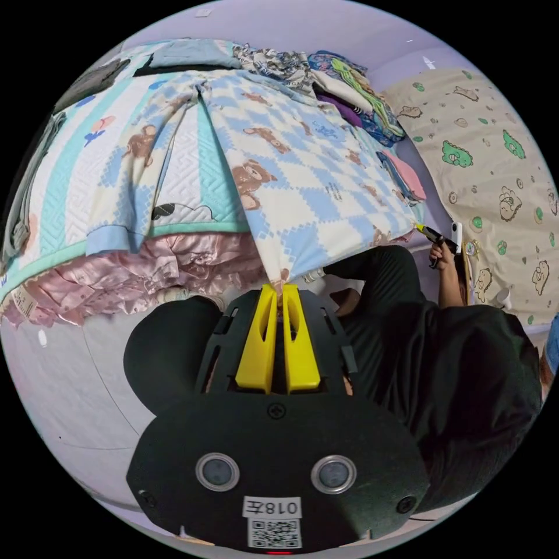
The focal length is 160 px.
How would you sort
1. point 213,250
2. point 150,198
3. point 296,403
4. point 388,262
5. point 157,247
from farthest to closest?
point 388,262, point 213,250, point 157,247, point 150,198, point 296,403

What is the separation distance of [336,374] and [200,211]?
0.294 metres

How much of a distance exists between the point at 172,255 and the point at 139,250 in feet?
0.279

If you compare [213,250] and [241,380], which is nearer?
[241,380]

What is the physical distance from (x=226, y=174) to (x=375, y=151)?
116.8cm

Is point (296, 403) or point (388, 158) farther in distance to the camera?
point (388, 158)

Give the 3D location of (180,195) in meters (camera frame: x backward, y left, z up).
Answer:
(-0.214, 0.165, 0.143)

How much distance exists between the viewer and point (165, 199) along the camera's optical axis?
20.1 cm

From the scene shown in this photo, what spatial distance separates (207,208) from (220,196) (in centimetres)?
3.3

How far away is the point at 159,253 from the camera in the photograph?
0.256m

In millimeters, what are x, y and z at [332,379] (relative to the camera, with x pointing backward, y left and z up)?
(-61, -22, -41)

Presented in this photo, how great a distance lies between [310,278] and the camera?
3.447 ft

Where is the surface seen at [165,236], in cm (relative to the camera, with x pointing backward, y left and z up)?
(-24.2, 20.6, 8.6)

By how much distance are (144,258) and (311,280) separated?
973 mm

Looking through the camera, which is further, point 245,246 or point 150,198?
point 245,246

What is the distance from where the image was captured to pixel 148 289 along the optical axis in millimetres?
428

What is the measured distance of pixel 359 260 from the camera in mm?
735

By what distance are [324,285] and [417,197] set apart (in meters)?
0.944

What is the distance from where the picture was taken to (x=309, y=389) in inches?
2.38

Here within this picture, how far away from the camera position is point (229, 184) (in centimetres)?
25.5

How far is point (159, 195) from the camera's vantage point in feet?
0.632

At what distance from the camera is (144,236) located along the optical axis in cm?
19.1

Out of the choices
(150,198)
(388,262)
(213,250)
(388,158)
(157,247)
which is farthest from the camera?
(388,158)
